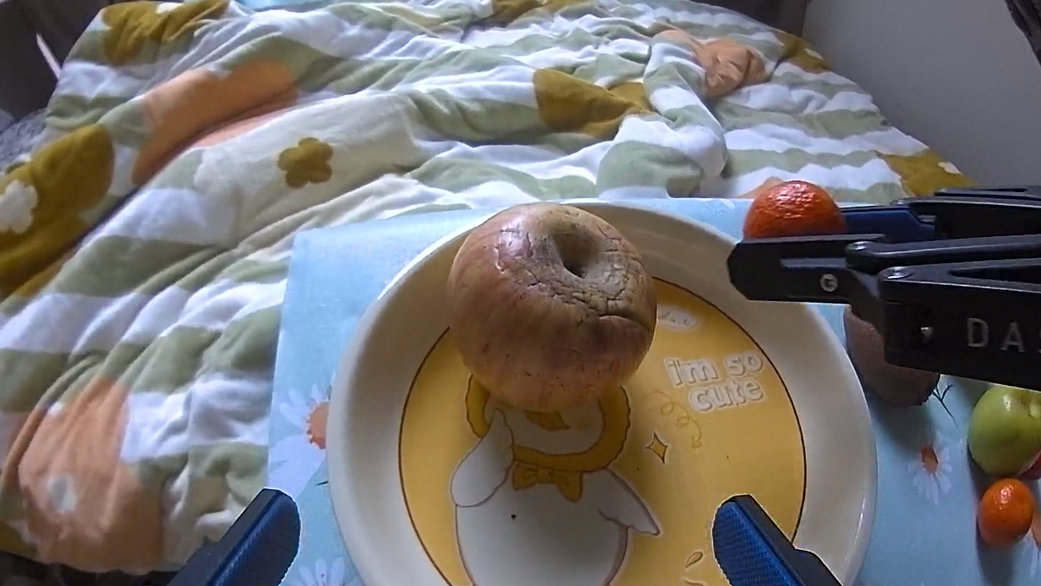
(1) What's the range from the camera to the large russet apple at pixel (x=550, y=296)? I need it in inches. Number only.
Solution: 5.4
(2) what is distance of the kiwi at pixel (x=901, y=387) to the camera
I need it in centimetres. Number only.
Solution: 18.0
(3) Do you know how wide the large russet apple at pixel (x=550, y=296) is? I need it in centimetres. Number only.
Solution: 6.7
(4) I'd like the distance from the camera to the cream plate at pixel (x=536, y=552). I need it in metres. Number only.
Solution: 0.159
